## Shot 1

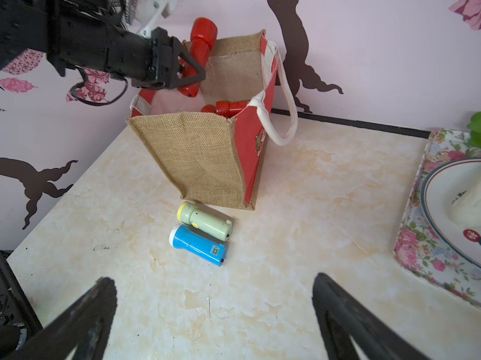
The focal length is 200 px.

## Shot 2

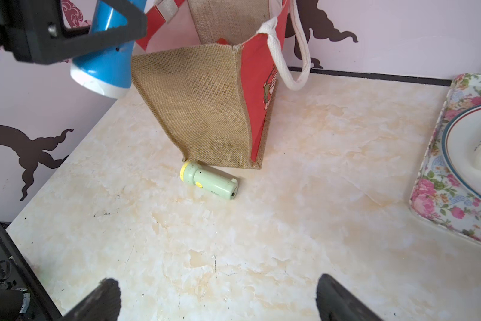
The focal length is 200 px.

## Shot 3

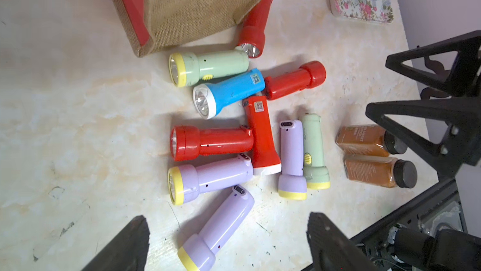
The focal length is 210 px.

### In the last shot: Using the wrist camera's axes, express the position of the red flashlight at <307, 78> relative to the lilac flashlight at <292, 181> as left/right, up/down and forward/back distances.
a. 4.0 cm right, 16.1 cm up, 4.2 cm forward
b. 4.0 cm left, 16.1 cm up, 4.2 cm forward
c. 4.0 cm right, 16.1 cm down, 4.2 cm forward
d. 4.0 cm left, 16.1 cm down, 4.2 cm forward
a. 4.0 cm right, 16.1 cm up, 4.2 cm forward

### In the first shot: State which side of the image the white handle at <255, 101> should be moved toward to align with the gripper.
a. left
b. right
a. left

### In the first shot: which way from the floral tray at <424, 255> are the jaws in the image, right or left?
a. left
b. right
a. left

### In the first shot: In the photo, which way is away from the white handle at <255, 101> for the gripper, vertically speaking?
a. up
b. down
b. down

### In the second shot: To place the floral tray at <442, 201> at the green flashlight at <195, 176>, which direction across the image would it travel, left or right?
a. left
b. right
a. left

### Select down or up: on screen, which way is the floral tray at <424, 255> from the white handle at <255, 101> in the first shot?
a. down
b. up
a. down

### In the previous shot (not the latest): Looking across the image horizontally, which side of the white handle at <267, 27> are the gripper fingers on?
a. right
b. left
b. left

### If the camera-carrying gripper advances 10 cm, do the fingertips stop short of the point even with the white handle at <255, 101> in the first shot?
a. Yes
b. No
a. Yes

